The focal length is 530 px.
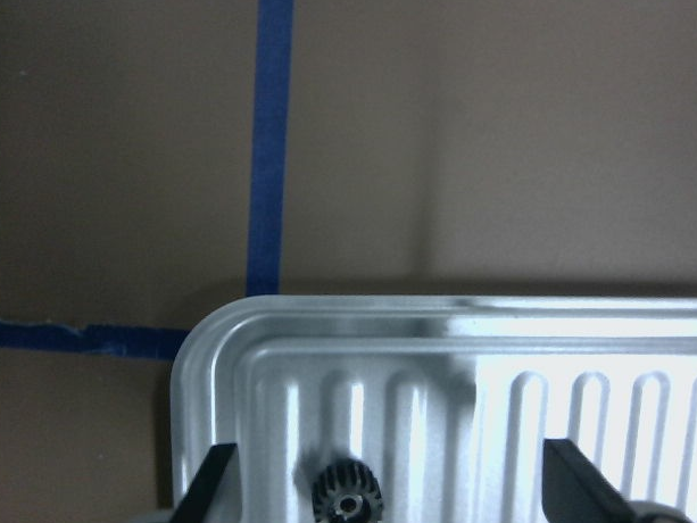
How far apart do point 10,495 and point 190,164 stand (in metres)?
0.121

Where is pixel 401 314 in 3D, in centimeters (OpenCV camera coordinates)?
(1.6, 1.6, 16.3)

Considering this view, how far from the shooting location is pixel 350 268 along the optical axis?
6.45 inches

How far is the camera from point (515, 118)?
160mm

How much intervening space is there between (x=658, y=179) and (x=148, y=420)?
0.583 ft

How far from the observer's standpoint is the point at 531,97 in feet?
0.524

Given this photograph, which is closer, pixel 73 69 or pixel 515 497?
pixel 73 69

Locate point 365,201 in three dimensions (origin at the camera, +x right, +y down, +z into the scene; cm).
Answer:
(0.5, -1.8, 16.1)

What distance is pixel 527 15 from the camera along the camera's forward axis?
6.16 inches

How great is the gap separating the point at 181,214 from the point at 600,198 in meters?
0.129

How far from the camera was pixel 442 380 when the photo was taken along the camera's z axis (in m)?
0.168

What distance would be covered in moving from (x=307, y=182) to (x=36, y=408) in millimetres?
110

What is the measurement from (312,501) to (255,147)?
11.4cm

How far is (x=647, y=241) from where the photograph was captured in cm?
16.8

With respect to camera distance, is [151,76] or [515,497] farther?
[515,497]

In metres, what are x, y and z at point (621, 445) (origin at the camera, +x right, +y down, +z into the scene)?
(0.091, 0.061, 0.175)

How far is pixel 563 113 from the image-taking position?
0.162 meters

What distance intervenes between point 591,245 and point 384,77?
0.273 feet

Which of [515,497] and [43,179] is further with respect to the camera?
[515,497]

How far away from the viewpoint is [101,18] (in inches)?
5.88

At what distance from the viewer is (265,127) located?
15.7 centimetres
